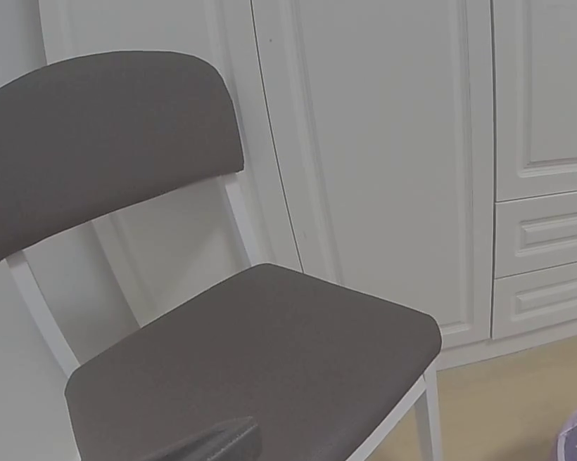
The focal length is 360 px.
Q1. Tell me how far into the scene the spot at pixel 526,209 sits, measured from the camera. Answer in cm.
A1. Roughly 62.8 centimeters from the viewpoint.

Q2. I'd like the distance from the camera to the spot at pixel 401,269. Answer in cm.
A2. Depth: 71.1 centimeters.

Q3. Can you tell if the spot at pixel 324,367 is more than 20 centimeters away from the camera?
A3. Yes.

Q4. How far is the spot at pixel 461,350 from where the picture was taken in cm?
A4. Maybe 79.2 centimeters.

